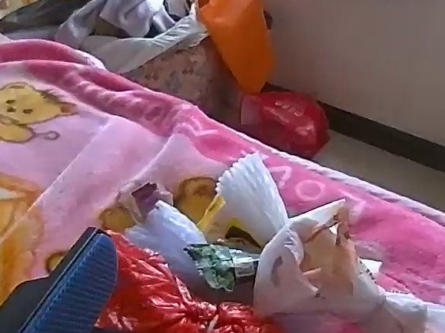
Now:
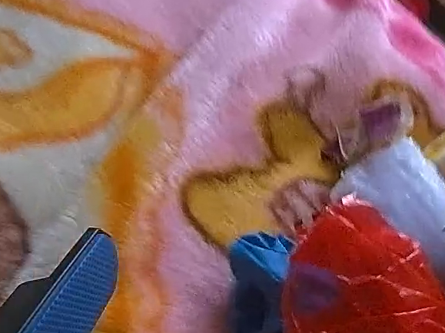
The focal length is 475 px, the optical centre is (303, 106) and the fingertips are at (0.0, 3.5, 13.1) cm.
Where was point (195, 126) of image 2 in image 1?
[52, 224]
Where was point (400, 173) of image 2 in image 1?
[161, 223]
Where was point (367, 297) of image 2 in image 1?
[123, 282]
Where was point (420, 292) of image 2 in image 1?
[153, 276]
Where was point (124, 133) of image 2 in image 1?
[10, 233]
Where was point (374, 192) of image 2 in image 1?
[143, 236]
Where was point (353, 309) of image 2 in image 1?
[115, 290]
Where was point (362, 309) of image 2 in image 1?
[119, 289]
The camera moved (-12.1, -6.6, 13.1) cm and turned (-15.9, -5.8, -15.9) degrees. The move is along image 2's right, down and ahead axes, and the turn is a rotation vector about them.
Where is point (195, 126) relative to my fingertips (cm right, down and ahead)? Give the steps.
In image 1: (52, 224)
Lens distortion: too large to triangulate
Depth by eye ≈ 23.7 cm
Right of the camera = (x - centre x) × depth / focal length = (195 - 303) × 23.7 / 475 = -5.4 cm
Down from the camera = (y - centre y) × depth / focal length = (126 - 106) × 23.7 / 475 = 1.0 cm
Offset = (right, down, depth) - fingertips = (-5.4, 1.0, 23.7) - (0.0, 3.5, 13.1) = (-5.4, -2.5, 10.6) cm
Between the fingers? no
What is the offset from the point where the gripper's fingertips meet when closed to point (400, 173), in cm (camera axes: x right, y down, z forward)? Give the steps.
In image 1: (161, 223)
Lens distortion: too large to triangulate
Depth by eye ≈ 21.3 cm
Right of the camera = (x - centre x) × depth / focal length = (400 - 303) × 21.3 / 475 = 4.3 cm
Down from the camera = (y - centre y) × depth / focal length = (173 - 106) × 21.3 / 475 = 3.0 cm
Offset = (right, down, depth) - fingertips = (4.3, 3.0, 21.3) - (0.0, 3.5, 13.1) = (4.3, -0.5, 8.2) cm
Between the fingers? no
